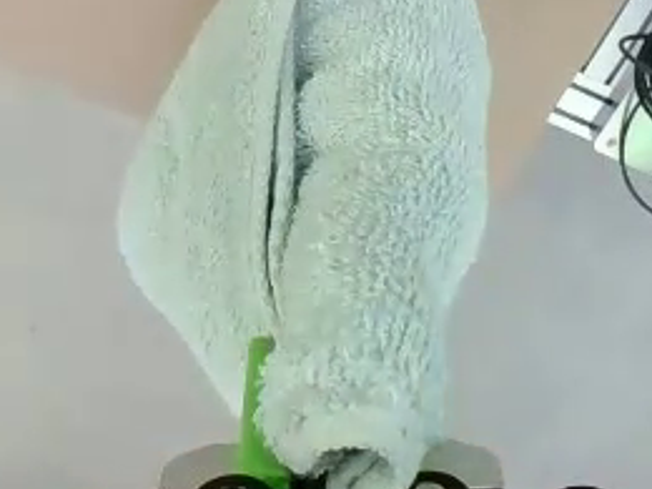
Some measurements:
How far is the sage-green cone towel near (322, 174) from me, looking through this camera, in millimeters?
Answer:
About 159 mm
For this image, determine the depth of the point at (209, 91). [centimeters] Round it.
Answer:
About 18 cm
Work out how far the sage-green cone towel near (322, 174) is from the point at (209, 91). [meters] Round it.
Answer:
About 0.04 m
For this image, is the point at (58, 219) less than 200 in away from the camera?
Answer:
Yes
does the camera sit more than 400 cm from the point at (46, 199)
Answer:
No
